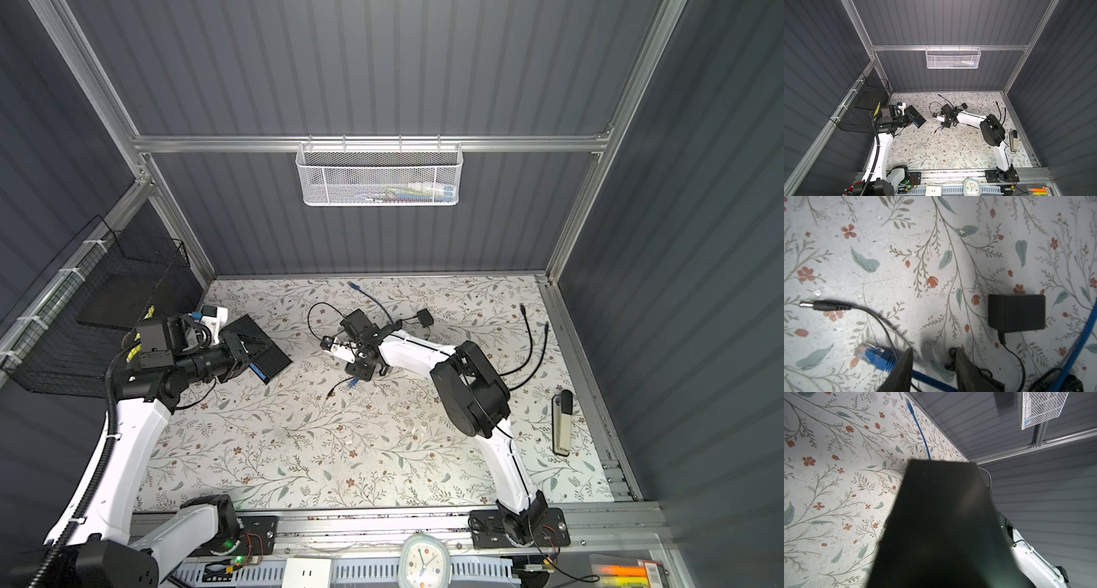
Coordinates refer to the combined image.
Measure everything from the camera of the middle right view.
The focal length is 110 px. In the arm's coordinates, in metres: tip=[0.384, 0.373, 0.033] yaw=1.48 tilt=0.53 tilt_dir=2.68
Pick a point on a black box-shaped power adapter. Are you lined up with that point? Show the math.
Black box-shaped power adapter: pixel (1016, 312)
Going straight down, the gripper lands at: (929, 343)
Gap right in the image ≈ 0.082 m
Gap up in the image ≈ 0.032 m
Image right, in the arm's axes = (cos(yaw), sin(yaw)) = (cos(1.48), sin(1.48)) = (0.091, 0.996)
Image up, in the arm's axes = (-sin(yaw), cos(yaw)) = (-0.996, 0.091)
Move = gap right · image right + gap up · image up = 0.082 · (0.091, 0.996) + 0.032 · (-0.996, 0.091) = (-0.024, 0.085) m
Goal = tip + move = (0.384, 0.373) + (-0.024, 0.085) = (0.360, 0.458) m
Length of the move = √((-0.024)² + 0.085²) = 0.088 m
Lined up (within 0.02 m)? 0.088 ≥ 0.02, so no
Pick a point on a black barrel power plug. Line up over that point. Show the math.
Black barrel power plug: pixel (826, 305)
Going straight down, the gripper lands at: (929, 343)
Gap right in the image ≈ -0.089 m
Gap up in the image ≈ 0.040 m
Image right, in the arm's axes = (cos(yaw), sin(yaw)) = (cos(1.48), sin(1.48)) = (0.091, 0.996)
Image up, in the arm's axes = (-sin(yaw), cos(yaw)) = (-0.996, 0.091)
Move = gap right · image right + gap up · image up = -0.089 · (0.091, 0.996) + 0.040 · (-0.996, 0.091) = (-0.048, -0.085) m
Goal = tip + move = (0.384, 0.373) + (-0.048, -0.085) = (0.336, 0.288) m
Length of the move = √((-0.048)² + (-0.085)²) = 0.098 m
Lined up before moving (within 0.02 m)? 0.098 ≥ 0.02, so no
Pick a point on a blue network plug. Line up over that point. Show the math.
Blue network plug: pixel (872, 356)
Going straight down, the gripper lands at: (929, 343)
Gap right in the image ≈ -0.053 m
Gap up in the image ≈ -0.004 m
Image right, in the arm's axes = (cos(yaw), sin(yaw)) = (cos(1.48), sin(1.48)) = (0.091, 0.996)
Image up, in the arm's axes = (-sin(yaw), cos(yaw)) = (-0.996, 0.091)
Move = gap right · image right + gap up · image up = -0.053 · (0.091, 0.996) + (-0.004) · (-0.996, 0.091) = (-0.001, -0.053) m
Goal = tip + move = (0.384, 0.373) + (-0.001, -0.053) = (0.383, 0.320) m
Length of the move = √((-0.001)² + (-0.053)²) = 0.053 m
Lined up before moving (within 0.02 m)? 0.053 ≥ 0.02, so no
